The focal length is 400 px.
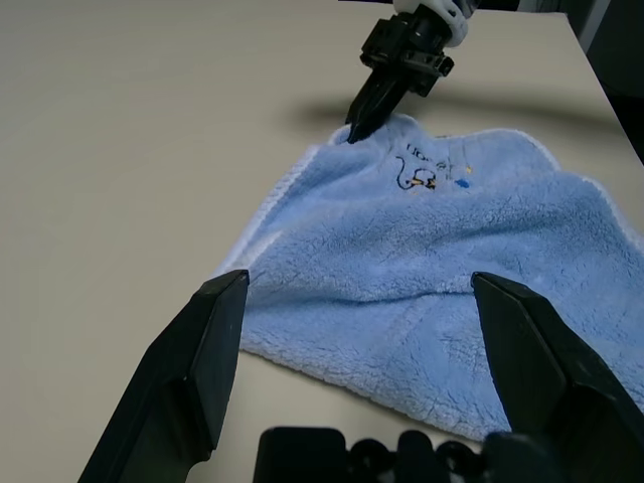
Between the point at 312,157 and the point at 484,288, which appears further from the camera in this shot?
the point at 312,157

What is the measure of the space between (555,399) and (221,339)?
0.244ft

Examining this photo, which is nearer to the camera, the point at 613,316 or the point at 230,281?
the point at 230,281

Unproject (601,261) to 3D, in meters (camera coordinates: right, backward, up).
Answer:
(0.176, -0.249, -0.011)

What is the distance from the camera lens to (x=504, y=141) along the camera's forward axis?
13.61 inches

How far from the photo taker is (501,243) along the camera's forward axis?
0.255 m

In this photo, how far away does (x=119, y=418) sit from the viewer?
0.069 metres

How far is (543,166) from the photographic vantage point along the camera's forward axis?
0.325m

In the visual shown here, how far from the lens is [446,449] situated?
6.5cm

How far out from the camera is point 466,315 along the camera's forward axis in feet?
0.755

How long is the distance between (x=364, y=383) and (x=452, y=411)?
4.4 centimetres

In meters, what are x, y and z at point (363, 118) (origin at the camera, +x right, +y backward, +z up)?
(0.037, -0.356, 0.113)

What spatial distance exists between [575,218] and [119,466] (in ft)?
0.899

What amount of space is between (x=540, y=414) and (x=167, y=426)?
0.248ft

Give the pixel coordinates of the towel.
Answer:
(453, 283)

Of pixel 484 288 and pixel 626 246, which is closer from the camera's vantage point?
pixel 484 288

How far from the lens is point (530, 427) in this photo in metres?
0.085

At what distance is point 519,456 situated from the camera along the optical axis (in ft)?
0.202
